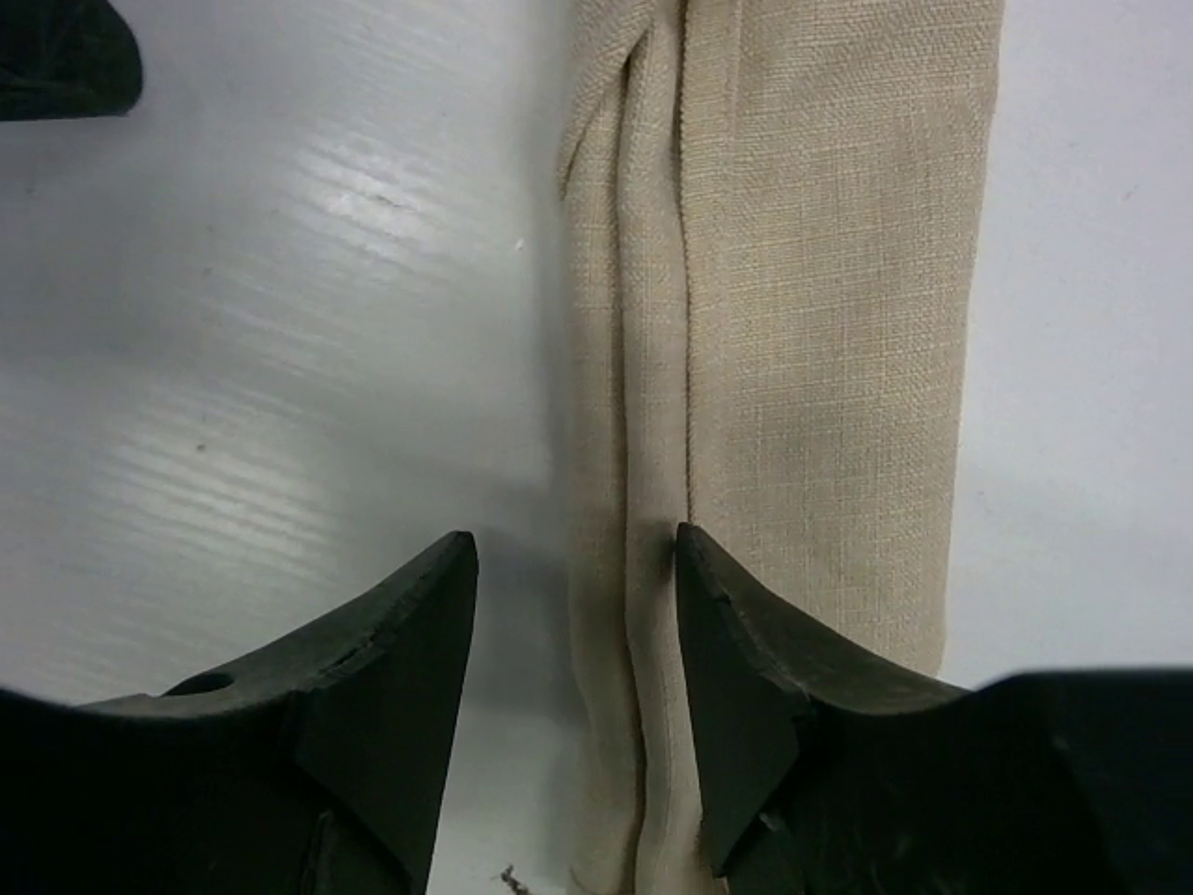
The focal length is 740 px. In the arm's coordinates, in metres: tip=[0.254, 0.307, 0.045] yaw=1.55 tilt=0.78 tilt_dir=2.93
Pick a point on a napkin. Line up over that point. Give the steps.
Napkin: at (821, 280)
Where the gripper would land: (565, 535)
Offset right in the image: about 0.057 m
Offset up in the image: about 0.054 m
Image right, in the arm's axes = (cos(yaw), sin(yaw)) = (cos(1.55), sin(1.55)) = (0.021, 1.000)
Image up, in the arm's axes = (-sin(yaw), cos(yaw)) = (-1.000, 0.021)
Move = offset right * image right + offset up * image up = 0.057 * (0.021, 1.000) + 0.054 * (-1.000, 0.021) = (-0.053, 0.058) m
Target = tip + move = (0.254, 0.307) + (-0.053, 0.058) = (0.201, 0.365) m
Length of the move = sqrt((-0.053)^2 + 0.058^2) = 0.079 m
Lined up already (within 0.02 m)? 0.079 >= 0.02, so no
